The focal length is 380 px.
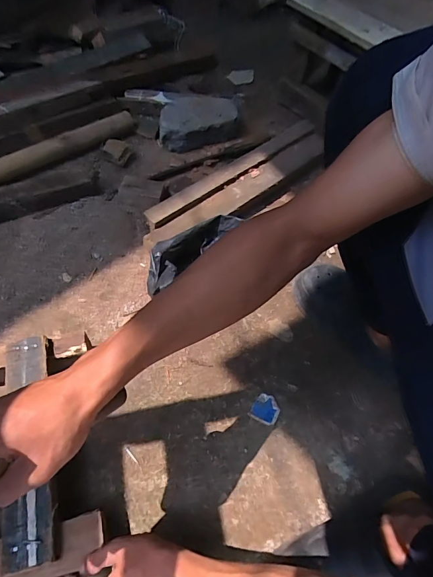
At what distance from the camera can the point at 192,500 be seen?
1.736 feet

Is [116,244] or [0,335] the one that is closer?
[0,335]

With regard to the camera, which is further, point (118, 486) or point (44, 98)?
point (44, 98)

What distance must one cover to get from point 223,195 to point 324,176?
0.517 meters

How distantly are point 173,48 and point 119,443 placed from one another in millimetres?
1210

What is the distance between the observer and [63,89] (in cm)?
89.5

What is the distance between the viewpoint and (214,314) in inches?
13.91

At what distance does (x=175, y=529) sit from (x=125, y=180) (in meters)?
0.694

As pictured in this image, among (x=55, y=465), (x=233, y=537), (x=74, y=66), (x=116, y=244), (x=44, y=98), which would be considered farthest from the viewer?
(x=74, y=66)

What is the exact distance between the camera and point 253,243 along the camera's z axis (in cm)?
35.1

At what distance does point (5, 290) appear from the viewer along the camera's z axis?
68.9 cm

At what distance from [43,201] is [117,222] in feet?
0.517

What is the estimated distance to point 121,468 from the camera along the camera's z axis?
0.546m

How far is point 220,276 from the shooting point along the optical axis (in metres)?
0.344

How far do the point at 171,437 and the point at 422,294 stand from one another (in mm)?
402

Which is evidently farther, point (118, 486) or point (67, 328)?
point (67, 328)

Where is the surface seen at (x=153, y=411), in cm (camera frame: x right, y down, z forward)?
(-10.1, 19.9, 59.8)

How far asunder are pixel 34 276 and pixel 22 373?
246 millimetres

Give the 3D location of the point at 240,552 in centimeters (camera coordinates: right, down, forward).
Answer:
(3.2, 35.8, 50.0)

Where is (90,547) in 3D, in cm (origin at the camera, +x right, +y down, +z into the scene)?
(-15.3, 31.6, 44.2)

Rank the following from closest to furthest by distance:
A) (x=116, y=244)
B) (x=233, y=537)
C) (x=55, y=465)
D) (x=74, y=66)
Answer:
(x=55, y=465)
(x=233, y=537)
(x=116, y=244)
(x=74, y=66)

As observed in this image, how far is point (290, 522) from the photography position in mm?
526

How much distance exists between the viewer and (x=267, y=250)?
35.6cm
